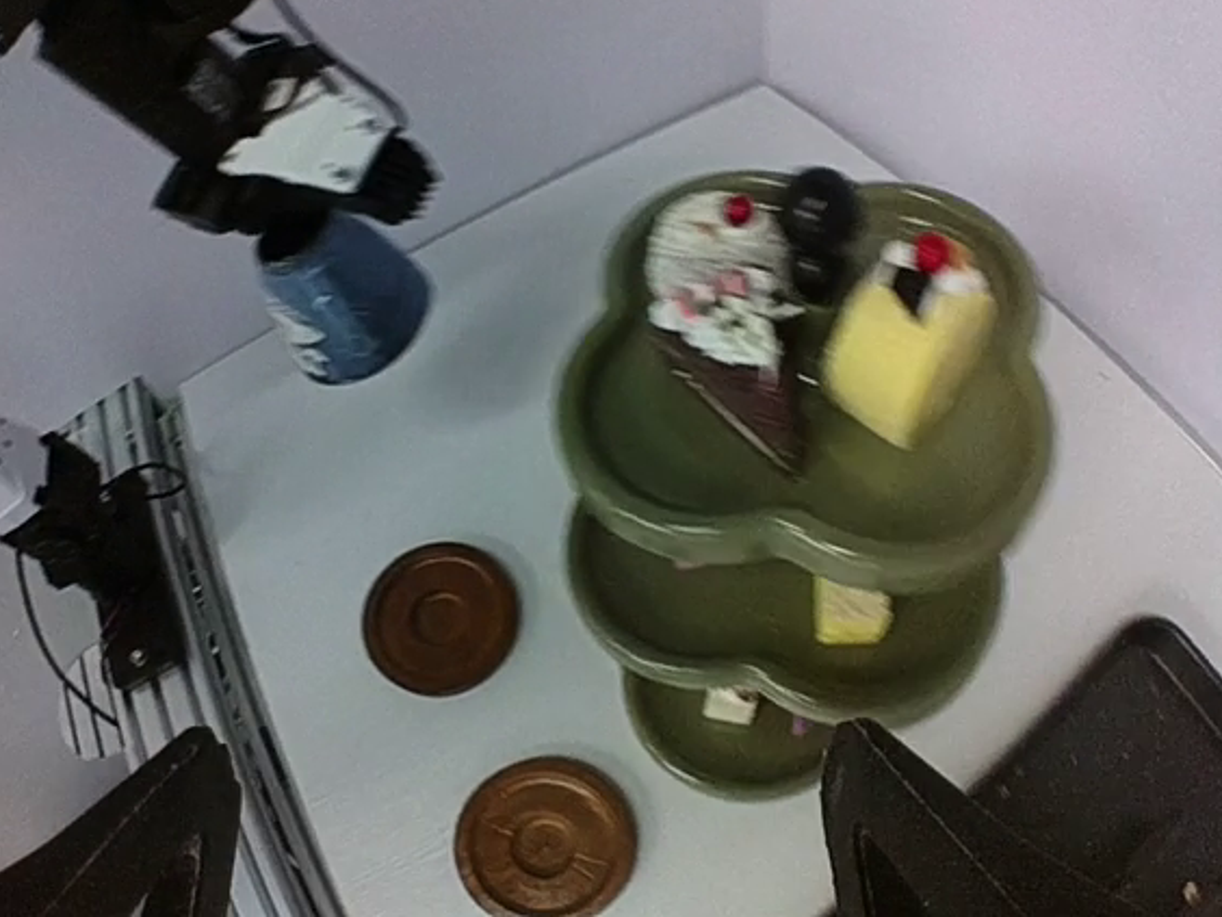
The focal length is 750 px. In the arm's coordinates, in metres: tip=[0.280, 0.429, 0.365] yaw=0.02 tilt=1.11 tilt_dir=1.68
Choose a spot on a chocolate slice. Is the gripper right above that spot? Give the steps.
Chocolate slice: at (724, 324)
Where the gripper would land: (648, 847)
Offset right in the image: about 0.050 m
Offset up in the image: about 0.144 m
Image right, in the arm's axes = (cos(yaw), sin(yaw)) = (cos(0.02), sin(0.02)) = (1.000, 0.020)
Image up, in the arm's axes = (-sin(yaw), cos(yaw)) = (-0.020, 1.000)
Move = offset right * image right + offset up * image up = 0.050 * (1.000, 0.020) + 0.144 * (-0.020, 1.000) = (0.047, 0.145) m
Target = tip + move = (0.280, 0.429) + (0.047, 0.145) = (0.327, 0.574) m
Length of the move = sqrt(0.047^2 + 0.145^2) = 0.152 m
Lined up (within 0.02 m)? 0.152 >= 0.02, so no
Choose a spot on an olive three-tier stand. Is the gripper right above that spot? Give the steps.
Olive three-tier stand: at (659, 458)
Where the gripper would land: (648, 847)
Offset right in the image: about 0.024 m
Offset up in the image: about 0.121 m
Image right, in the arm's axes = (cos(yaw), sin(yaw)) = (cos(0.02), sin(0.02)) = (1.000, 0.020)
Image up, in the arm's axes = (-sin(yaw), cos(yaw)) = (-0.020, 1.000)
Move = offset right * image right + offset up * image up = 0.024 * (1.000, 0.020) + 0.121 * (-0.020, 1.000) = (0.022, 0.121) m
Target = tip + move = (0.280, 0.429) + (0.022, 0.121) = (0.302, 0.550) m
Length of the move = sqrt(0.022^2 + 0.121^2) = 0.123 m
Lined up (within 0.02 m)? 0.123 >= 0.02, so no
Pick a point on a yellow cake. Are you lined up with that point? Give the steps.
Yellow cake: at (911, 334)
Where the gripper would land: (648, 847)
Offset right in the image: about 0.106 m
Offset up in the image: about 0.124 m
Image right, in the arm's axes = (cos(yaw), sin(yaw)) = (cos(0.02), sin(0.02)) = (1.000, 0.020)
Image up, in the arm's axes = (-sin(yaw), cos(yaw)) = (-0.020, 1.000)
Move = offset right * image right + offset up * image up = 0.106 * (1.000, 0.020) + 0.124 * (-0.020, 1.000) = (0.104, 0.126) m
Target = tip + move = (0.280, 0.429) + (0.104, 0.126) = (0.384, 0.555) m
Length of the move = sqrt(0.104^2 + 0.126^2) = 0.163 m
Lined up (within 0.02 m)? 0.163 >= 0.02, so no
